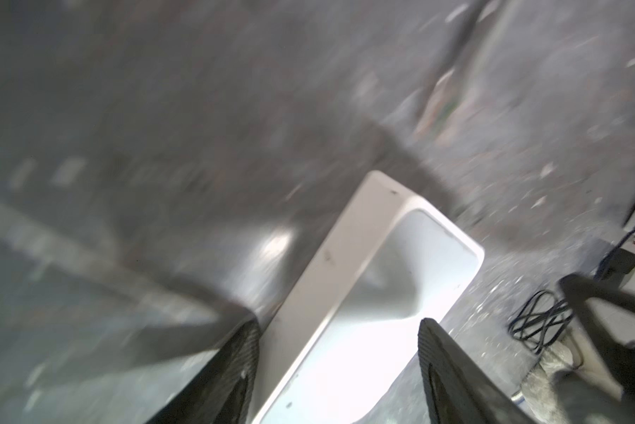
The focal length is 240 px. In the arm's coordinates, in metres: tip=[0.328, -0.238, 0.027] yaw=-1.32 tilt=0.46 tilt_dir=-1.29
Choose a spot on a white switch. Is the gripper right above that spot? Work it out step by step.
White switch: pixel (370, 264)
Where the gripper would land: (335, 338)
Offset right in the picture ~ 0.008 m
Offset up in the picture ~ 0.037 m
Picture right, in the arm's axes = (cos(yaw), sin(yaw)) = (cos(-1.32), sin(-1.32)) = (0.248, -0.969)
Picture up, in the arm's axes = (-sin(yaw), cos(yaw)) = (0.969, 0.248)
Move = offset right * picture right + offset up * picture up = 0.008 * (0.248, -0.969) + 0.037 * (0.969, 0.248) = (0.038, 0.001) m
New position = tip + move = (0.328, -0.238) + (0.038, 0.001) = (0.366, -0.237) m
Distance to move = sqrt(0.038**2 + 0.001**2) = 0.038 m
Lined up (within 0.02 m)? 0.038 >= 0.02, so no
